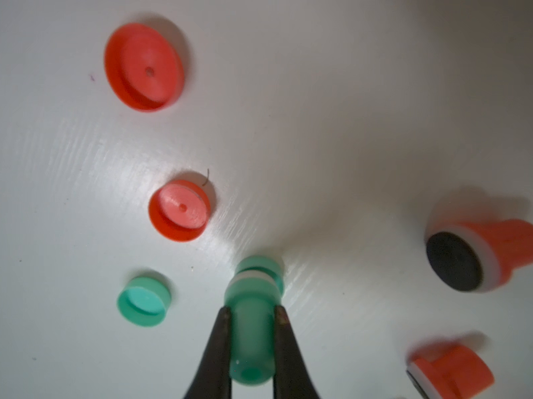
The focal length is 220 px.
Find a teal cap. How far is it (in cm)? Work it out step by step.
Pixel: (145, 297)
Edges: (124, 288), (165, 315)
Size in the image = sqrt((165 - 124)^2 + (315 - 288)^2) = 49 px
True size: about 2.6 cm
Depth = focal length * true size / size in the image = 220 * 2.6 / 49 = 11.7 cm
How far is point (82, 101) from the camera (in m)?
0.09
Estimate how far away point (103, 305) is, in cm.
12.6
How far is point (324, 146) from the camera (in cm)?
9.3
